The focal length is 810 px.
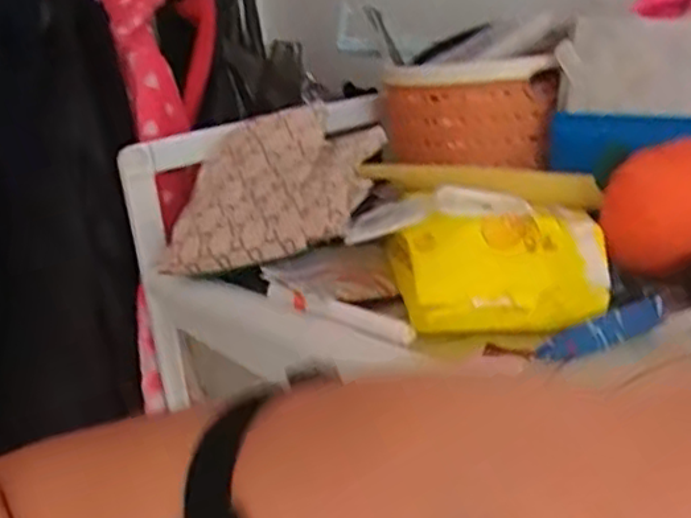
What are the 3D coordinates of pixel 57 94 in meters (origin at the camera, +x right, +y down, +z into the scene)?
(-0.325, -0.185, 0.906)

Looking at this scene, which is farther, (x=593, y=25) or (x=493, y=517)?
(x=593, y=25)

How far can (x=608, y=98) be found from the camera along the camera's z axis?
549 millimetres

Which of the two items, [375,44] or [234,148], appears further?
[375,44]

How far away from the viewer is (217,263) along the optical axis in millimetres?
539

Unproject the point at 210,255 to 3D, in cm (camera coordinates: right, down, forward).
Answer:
(-9.2, -0.2, 54.7)

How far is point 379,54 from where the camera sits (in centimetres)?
71.6

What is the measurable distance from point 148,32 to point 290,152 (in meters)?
0.20

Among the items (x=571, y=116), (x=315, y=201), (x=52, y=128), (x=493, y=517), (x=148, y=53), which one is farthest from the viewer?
(x=52, y=128)

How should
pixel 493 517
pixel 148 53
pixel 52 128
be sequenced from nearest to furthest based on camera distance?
pixel 493 517 < pixel 148 53 < pixel 52 128

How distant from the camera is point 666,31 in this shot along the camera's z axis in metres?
0.52

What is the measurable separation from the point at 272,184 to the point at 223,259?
60 mm

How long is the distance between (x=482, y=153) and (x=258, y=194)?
181 mm

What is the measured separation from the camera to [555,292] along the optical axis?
42.2 cm

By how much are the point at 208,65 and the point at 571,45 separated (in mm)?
341

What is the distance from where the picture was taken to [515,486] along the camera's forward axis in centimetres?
20.9

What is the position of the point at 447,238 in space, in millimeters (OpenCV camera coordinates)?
(55, -11, 442)

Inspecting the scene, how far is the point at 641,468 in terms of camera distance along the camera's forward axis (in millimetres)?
202

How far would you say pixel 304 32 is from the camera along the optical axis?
92.9 centimetres

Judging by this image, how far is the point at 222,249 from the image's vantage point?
0.54 metres

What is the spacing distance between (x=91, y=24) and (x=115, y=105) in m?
0.15

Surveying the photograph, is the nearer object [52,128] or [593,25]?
[593,25]

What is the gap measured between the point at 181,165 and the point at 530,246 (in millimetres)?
293
